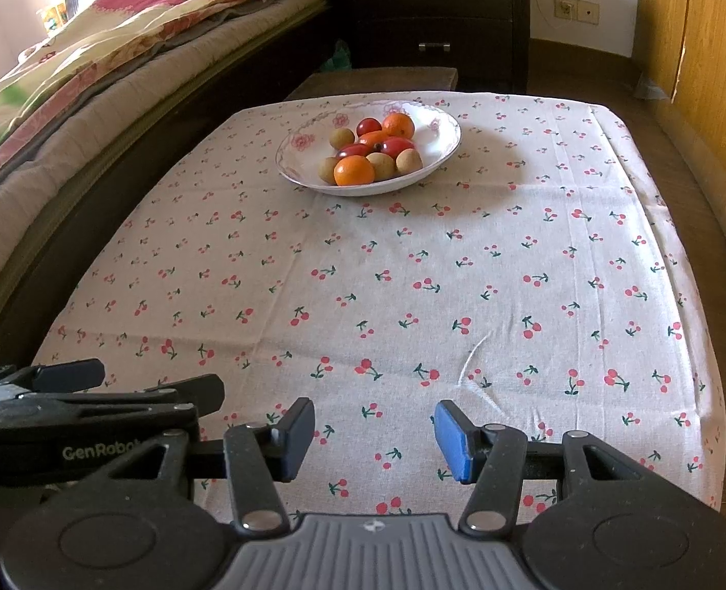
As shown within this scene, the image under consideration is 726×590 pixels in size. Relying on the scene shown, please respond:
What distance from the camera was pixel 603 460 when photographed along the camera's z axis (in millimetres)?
66

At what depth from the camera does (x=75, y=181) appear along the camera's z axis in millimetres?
359

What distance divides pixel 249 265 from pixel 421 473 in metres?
0.22

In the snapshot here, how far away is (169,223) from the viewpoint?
0.38m

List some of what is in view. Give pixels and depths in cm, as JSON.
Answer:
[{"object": "cherry-print cloth", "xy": [472, 282], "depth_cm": 26.6}, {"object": "dark drawer cabinet", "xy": [432, 19], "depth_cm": 86.9}]

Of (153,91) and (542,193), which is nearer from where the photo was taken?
(542,193)

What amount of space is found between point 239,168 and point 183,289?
18.8 cm

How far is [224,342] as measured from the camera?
270 mm

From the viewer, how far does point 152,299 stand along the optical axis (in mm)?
312

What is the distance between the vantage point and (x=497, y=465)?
0.07m

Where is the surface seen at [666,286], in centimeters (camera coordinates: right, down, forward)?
(23.1, -1.1, 22.3)

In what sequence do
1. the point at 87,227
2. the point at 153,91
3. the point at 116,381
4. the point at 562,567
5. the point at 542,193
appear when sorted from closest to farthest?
the point at 562,567
the point at 116,381
the point at 542,193
the point at 87,227
the point at 153,91

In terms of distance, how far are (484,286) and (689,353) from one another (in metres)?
0.16

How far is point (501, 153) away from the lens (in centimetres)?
36.2

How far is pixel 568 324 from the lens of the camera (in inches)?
9.04

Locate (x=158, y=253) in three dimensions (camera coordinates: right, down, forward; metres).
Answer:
(-0.209, -0.045, 0.350)

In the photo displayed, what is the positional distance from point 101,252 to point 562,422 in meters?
0.48

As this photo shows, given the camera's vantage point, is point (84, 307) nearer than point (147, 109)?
Yes
